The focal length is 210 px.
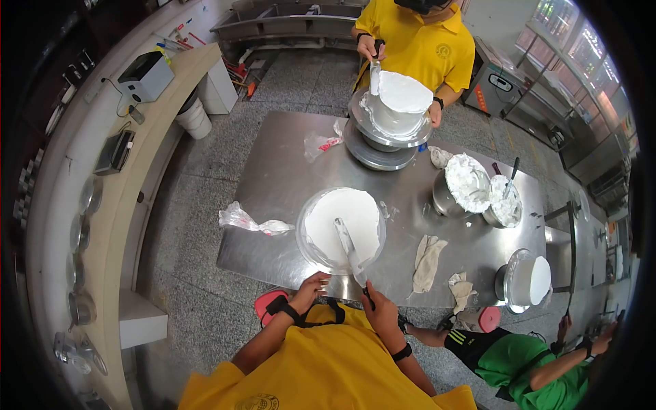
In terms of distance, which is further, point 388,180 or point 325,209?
point 388,180

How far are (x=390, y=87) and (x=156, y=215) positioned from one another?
83.30 inches

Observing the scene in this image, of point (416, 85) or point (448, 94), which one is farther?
point (448, 94)

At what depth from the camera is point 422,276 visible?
706mm

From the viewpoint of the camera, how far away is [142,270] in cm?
131.9

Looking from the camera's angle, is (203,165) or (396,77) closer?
(396,77)

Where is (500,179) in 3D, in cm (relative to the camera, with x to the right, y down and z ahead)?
(78.4, -11.2, 68.5)

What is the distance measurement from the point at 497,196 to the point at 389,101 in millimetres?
679

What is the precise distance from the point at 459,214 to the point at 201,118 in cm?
208.1

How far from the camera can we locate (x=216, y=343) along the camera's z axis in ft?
4.026

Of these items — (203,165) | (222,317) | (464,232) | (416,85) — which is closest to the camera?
(416,85)

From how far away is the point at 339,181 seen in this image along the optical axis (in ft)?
2.801

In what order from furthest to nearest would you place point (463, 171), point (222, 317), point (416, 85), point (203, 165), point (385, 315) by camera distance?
point (203, 165)
point (222, 317)
point (463, 171)
point (416, 85)
point (385, 315)

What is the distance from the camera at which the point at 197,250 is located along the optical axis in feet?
4.829

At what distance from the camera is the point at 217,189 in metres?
1.634

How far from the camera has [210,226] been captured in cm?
153.9

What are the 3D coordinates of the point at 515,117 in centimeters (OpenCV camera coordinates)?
(257.6, -117.5, 174.5)

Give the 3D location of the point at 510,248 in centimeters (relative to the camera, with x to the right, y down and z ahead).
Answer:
(93.4, 21.9, 72.2)

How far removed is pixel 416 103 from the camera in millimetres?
507

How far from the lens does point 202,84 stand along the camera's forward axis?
1417 mm

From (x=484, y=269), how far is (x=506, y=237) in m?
0.245

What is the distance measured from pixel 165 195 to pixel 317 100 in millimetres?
1798

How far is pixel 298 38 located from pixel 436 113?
2190 mm
